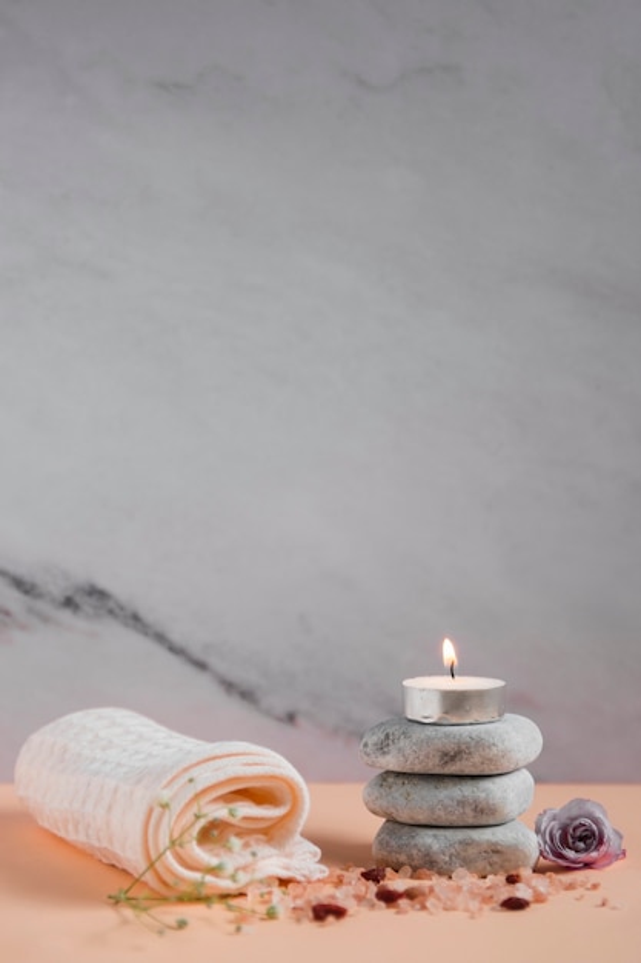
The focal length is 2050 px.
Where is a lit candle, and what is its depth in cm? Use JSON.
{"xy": [452, 696], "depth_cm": 78.9}
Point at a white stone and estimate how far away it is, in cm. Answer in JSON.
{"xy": [452, 746], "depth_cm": 78.0}
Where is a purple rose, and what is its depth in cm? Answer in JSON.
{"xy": [578, 836], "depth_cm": 80.2}
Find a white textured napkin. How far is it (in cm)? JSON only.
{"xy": [166, 800], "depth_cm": 74.8}
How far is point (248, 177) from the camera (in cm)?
98.4
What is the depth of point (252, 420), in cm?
98.4
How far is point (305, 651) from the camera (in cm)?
98.9
